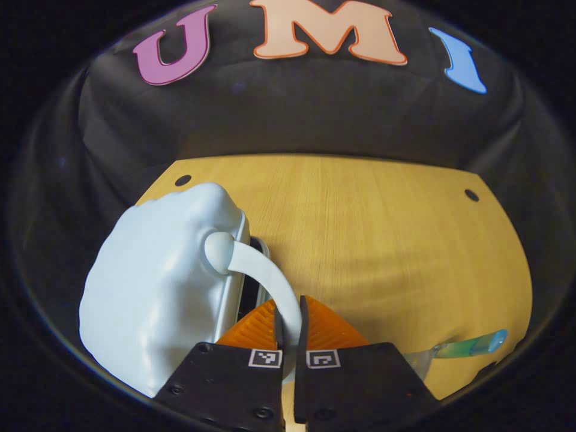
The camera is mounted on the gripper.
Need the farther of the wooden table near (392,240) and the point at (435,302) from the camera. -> The wooden table near (392,240).
